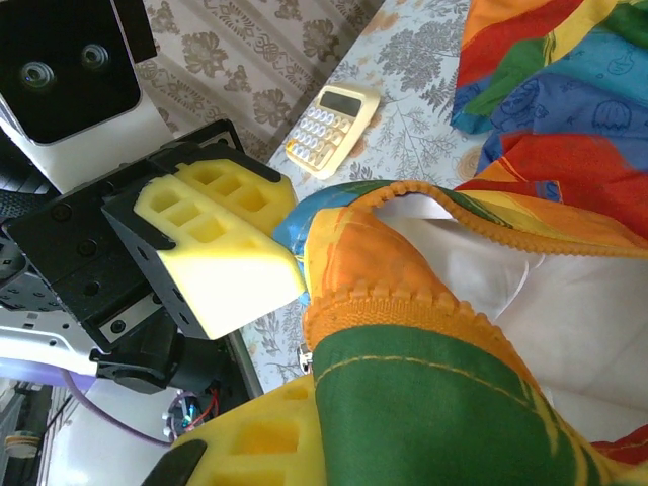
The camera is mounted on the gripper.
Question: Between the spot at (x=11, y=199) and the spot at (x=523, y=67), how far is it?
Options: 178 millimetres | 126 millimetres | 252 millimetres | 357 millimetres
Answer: 357 millimetres

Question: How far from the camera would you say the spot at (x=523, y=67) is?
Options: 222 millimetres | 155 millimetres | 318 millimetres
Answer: 318 millimetres

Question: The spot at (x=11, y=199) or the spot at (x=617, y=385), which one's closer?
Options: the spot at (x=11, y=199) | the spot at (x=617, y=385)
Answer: the spot at (x=11, y=199)

